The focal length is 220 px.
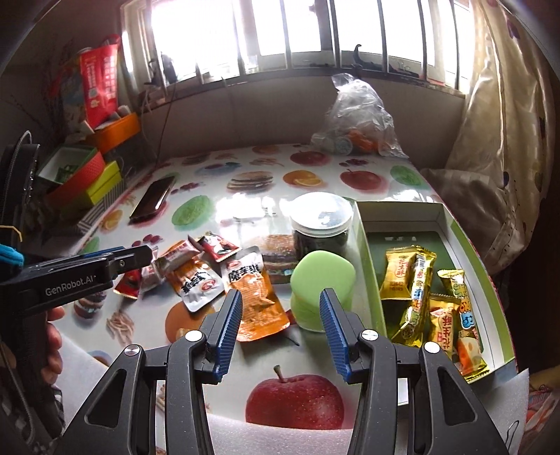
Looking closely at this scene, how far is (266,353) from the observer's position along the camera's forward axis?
181mm

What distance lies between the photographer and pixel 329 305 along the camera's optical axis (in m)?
0.10

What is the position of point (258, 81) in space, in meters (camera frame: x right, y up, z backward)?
(-0.059, 0.448, -0.497)

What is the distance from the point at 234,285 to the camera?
23.4 centimetres

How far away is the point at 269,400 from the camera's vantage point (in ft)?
0.48

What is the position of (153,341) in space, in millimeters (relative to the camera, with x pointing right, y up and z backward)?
(-142, -116, -193)

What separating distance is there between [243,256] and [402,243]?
209 mm

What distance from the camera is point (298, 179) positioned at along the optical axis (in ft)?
1.34

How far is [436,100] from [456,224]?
521 millimetres

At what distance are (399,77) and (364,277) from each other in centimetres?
60.3

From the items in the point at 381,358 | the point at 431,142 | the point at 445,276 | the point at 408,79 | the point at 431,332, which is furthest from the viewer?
the point at 431,142

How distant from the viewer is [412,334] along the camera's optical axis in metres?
0.15

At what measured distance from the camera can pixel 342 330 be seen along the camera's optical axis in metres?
0.08

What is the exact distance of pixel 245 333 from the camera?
0.19 metres

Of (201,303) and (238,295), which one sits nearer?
(238,295)

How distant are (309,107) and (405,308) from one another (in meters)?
0.56

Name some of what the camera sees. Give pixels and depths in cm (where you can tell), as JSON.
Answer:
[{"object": "green box", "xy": [364, 238], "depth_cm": 22.7}, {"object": "orange packet", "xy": [259, 308], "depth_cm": 20.9}, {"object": "green lidded container", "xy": [322, 283]}]

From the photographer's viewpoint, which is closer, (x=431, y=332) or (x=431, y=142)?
(x=431, y=332)
